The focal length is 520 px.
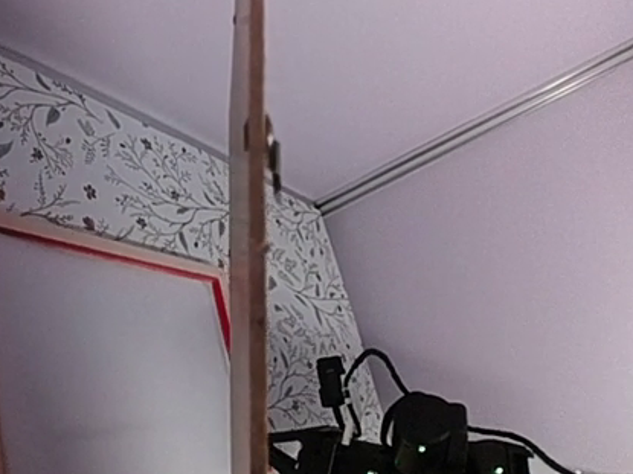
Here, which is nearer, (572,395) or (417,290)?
(572,395)

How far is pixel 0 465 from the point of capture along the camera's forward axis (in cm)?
29.3

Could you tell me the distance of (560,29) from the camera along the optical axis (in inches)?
30.81

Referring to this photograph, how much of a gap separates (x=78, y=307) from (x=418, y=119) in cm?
69.6

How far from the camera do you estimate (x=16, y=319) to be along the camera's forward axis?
36.2 centimetres

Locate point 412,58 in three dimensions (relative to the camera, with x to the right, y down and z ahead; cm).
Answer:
(15.0, -27.0, 75.4)

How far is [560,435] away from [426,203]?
0.515 metres

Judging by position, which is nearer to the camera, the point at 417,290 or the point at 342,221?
the point at 417,290

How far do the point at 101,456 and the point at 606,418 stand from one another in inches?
32.07

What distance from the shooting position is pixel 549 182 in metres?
0.922

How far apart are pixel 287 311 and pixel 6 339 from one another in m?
0.468

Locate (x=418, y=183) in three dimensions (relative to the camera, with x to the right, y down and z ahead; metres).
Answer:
(0.209, -0.108, 1.046)

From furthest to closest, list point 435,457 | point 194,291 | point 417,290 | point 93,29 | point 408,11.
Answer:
point 417,290, point 408,11, point 194,291, point 93,29, point 435,457

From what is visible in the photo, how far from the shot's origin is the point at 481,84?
87.9cm

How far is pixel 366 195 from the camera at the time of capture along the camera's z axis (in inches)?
42.98

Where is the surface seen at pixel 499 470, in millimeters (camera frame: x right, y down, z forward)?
(184, 225, 455)

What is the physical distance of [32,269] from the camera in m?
0.398

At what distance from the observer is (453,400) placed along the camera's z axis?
920mm

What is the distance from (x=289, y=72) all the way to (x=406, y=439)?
50.0 centimetres

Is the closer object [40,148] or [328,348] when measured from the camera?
[40,148]

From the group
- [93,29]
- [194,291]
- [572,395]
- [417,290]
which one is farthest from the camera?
[417,290]

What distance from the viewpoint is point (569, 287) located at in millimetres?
869

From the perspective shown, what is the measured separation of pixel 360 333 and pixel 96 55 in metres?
0.719
